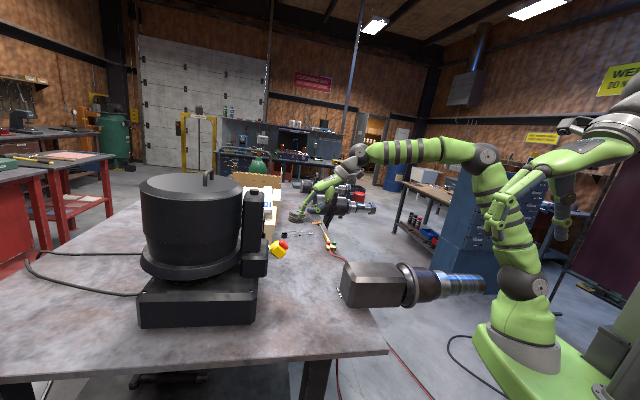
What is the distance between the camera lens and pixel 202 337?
0.675 metres

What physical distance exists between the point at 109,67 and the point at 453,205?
7402 millimetres

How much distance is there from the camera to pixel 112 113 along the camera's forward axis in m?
4.804

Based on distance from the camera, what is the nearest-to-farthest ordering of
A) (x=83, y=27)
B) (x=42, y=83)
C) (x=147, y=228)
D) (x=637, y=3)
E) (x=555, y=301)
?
(x=147, y=228) < (x=555, y=301) < (x=637, y=3) < (x=42, y=83) < (x=83, y=27)

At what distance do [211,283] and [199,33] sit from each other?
22.535ft

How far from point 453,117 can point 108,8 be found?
812.7 cm

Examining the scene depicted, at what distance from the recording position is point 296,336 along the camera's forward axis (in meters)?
0.723

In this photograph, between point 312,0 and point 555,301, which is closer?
point 555,301

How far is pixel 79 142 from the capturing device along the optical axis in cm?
472.9

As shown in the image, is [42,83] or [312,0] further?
[312,0]

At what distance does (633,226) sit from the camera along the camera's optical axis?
1858 millimetres

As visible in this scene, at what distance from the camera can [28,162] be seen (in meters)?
1.932

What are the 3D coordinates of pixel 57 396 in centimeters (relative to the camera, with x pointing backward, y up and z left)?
(-119.9, -99.5, 132.9)

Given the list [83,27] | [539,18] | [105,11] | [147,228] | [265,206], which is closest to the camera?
[147,228]

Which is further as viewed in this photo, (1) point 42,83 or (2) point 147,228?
(1) point 42,83

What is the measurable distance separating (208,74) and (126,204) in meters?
3.735

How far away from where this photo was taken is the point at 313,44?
239.70 inches

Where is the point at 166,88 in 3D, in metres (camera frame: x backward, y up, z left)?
(-5.586, 2.630, 3.621)

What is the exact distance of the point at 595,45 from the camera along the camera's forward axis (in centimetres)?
351.7

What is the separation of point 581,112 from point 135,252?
18.570 feet

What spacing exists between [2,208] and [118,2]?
5810 mm

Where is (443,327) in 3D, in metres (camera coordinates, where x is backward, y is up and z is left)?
(-2.047, -1.102, -1.067)

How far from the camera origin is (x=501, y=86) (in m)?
4.908
